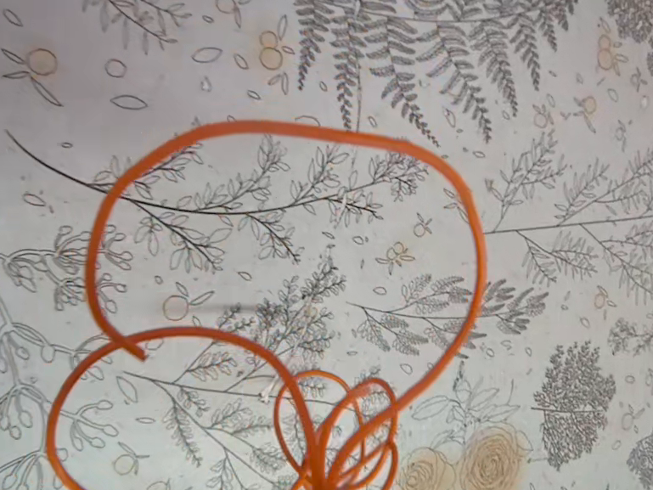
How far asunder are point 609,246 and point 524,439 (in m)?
0.104

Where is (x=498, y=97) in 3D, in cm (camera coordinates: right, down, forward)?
(7.9, -6.4, 26.0)

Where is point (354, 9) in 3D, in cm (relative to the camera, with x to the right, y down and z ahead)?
(1.1, -8.9, 22.3)

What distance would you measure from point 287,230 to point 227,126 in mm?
45

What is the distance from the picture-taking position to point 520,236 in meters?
0.278

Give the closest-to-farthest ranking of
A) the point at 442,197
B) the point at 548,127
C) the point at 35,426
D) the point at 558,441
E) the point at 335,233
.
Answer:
the point at 35,426, the point at 335,233, the point at 442,197, the point at 548,127, the point at 558,441

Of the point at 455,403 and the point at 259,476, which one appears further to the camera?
the point at 455,403

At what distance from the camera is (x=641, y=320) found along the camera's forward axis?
12.79 inches

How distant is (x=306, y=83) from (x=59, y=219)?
100mm

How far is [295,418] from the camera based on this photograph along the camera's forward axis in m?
0.238

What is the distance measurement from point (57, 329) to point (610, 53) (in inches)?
11.04

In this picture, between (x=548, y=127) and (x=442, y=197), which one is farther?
(x=548, y=127)

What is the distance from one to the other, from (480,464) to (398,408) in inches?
2.47

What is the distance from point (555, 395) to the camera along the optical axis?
30.3 centimetres

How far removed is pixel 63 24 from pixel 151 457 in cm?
14.5

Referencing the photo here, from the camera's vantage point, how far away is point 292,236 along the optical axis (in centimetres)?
22.6

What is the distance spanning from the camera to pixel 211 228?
211 millimetres

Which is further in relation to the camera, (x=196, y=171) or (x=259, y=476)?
(x=259, y=476)

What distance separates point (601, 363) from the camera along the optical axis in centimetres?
31.5

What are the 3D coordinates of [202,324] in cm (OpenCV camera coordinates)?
(-4.6, 2.7, 21.5)

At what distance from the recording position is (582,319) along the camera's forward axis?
304mm

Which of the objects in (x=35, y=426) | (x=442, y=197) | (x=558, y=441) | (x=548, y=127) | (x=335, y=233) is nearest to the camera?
(x=35, y=426)

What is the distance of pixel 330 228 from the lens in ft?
0.763
